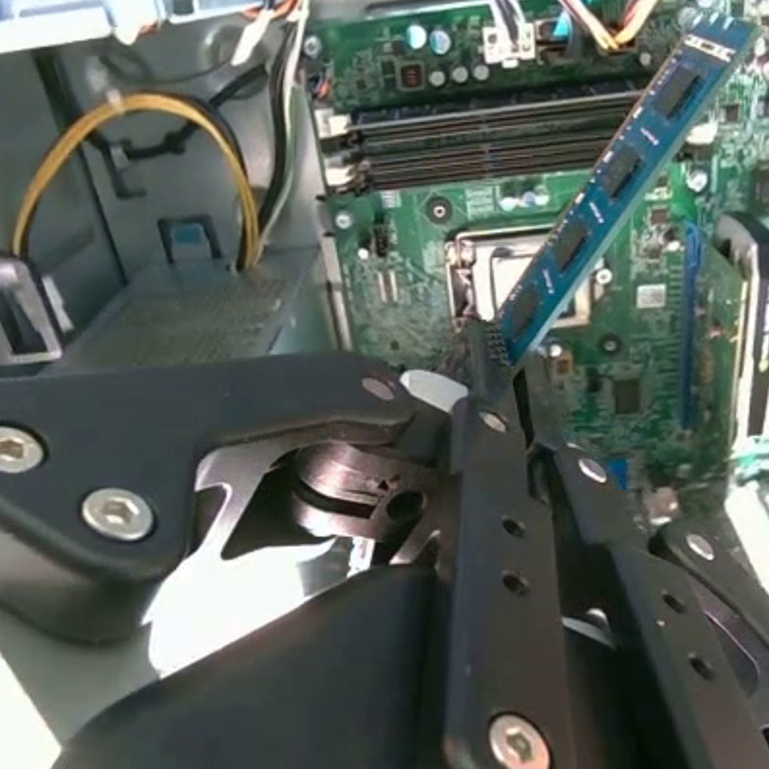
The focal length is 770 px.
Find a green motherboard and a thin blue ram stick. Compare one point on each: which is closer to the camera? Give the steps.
Green motherboard: at (460, 155), depth ≈ 32.6 cm
Thin blue ram stick: at (717, 41), depth ≈ 14.2 cm
Compare the depths: 14.2 < 32.6
Closer: thin blue ram stick
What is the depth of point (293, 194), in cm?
34.9
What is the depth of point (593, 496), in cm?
12.0
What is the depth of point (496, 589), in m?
0.084
